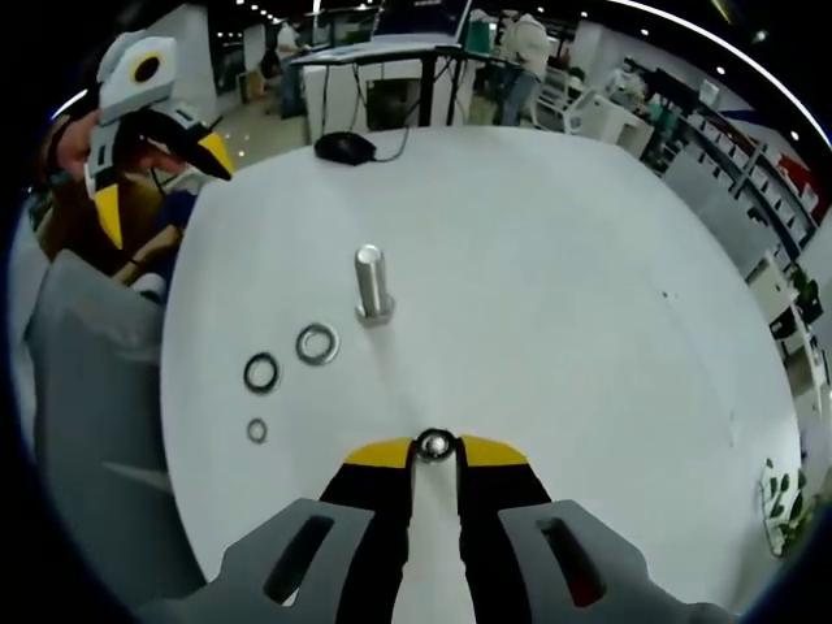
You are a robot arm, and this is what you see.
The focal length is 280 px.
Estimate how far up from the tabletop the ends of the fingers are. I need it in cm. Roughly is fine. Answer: about 6 centimetres
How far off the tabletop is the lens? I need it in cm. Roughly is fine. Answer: about 20 centimetres
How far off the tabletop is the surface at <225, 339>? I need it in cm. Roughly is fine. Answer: about 0 centimetres
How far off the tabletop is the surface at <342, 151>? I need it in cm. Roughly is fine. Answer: about 2 centimetres
